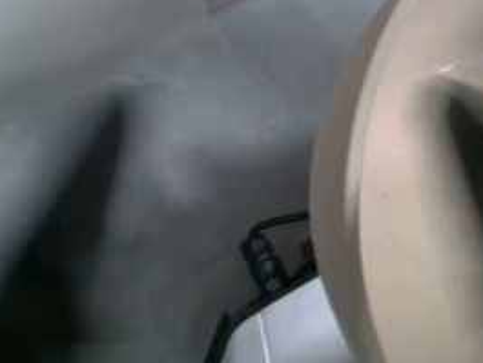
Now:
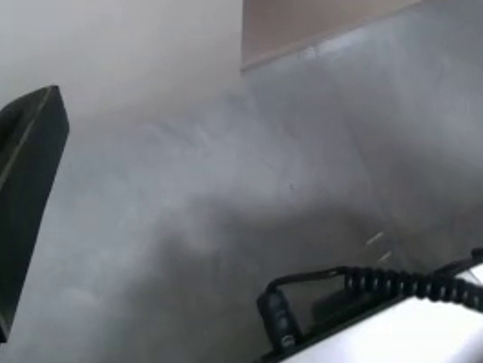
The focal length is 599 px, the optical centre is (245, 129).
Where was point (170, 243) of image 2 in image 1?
[155, 193]
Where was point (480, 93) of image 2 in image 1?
hidden
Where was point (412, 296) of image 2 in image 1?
hidden
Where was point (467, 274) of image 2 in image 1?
hidden
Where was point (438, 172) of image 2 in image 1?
hidden
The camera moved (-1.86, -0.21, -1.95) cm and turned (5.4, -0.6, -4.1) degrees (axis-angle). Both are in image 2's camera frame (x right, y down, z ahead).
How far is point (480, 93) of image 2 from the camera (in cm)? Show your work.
Match in image 1: hidden, so can't triangulate
Estimated depth ≈ 75.0 cm
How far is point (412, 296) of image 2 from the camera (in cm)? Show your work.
Match in image 1: hidden, so can't triangulate
Estimated depth ≈ 47.0 cm
